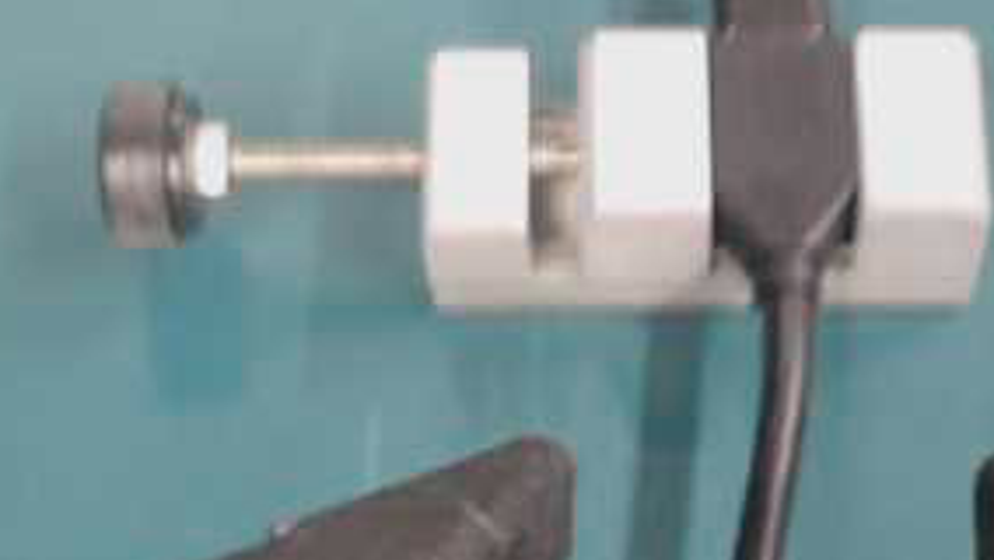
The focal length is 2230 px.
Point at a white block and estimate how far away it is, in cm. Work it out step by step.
Pixel: (477, 82)
Opposite edges: (477, 50), (477, 302)
Size in the image = 302 - 50 = 252 px
True size ~ 2.8 cm
Distance from the camera = focal length * true size / size in the image = 2230 * 2.8 / 252 = 24.8 cm
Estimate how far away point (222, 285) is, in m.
0.260
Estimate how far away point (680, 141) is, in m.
0.241
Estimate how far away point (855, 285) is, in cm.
25.0
